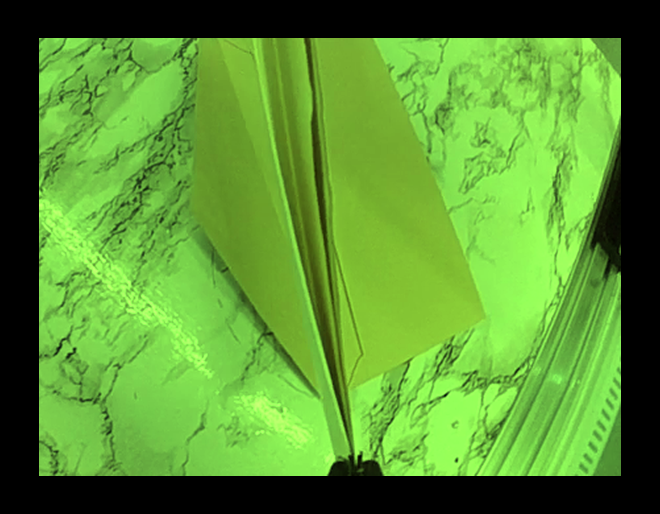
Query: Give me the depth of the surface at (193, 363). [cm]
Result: 20.8 centimeters
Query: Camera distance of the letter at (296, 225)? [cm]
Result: 11.1 centimeters
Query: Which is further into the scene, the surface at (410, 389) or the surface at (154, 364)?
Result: The surface at (410, 389)
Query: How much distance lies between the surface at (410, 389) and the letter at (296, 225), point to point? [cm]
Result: 17.1 centimeters
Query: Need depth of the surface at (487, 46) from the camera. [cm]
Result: 33.7 centimeters
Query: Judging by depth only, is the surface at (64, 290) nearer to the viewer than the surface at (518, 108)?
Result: Yep
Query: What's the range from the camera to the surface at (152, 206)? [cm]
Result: 21.4 centimeters
